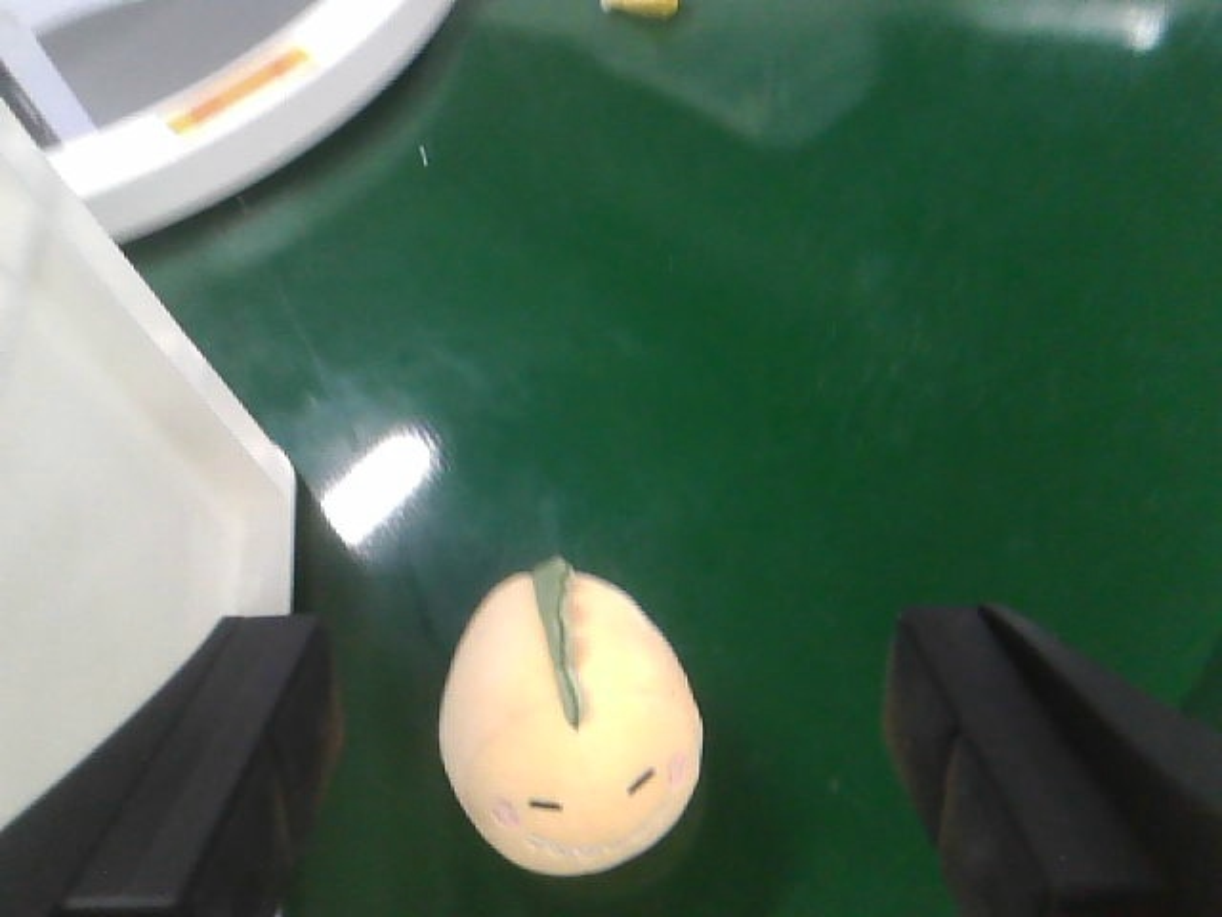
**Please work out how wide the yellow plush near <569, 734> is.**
7.3 centimeters

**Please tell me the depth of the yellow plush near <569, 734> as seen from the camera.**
25.6 centimeters

